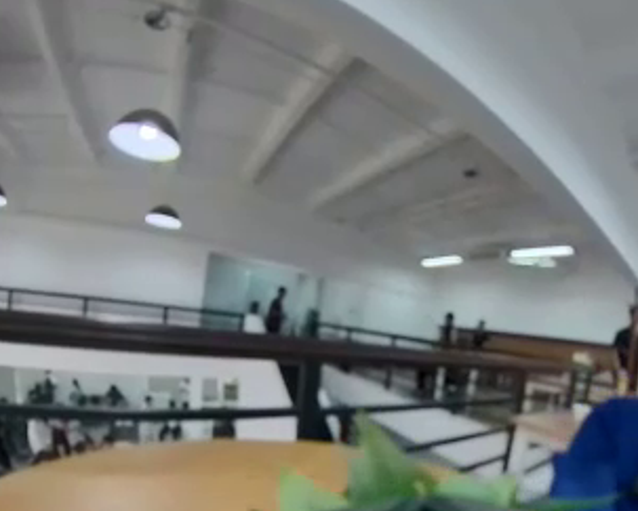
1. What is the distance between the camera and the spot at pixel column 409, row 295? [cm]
Approx. 711.1 centimetres
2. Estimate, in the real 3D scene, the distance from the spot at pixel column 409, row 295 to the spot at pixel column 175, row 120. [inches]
Approx. 218.4 inches
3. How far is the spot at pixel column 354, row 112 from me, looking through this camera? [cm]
Approx. 398.7 centimetres
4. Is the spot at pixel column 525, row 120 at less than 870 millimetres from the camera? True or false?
False
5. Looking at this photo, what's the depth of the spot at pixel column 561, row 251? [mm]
Approx. 4308 millimetres
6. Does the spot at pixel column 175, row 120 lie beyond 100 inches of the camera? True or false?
True
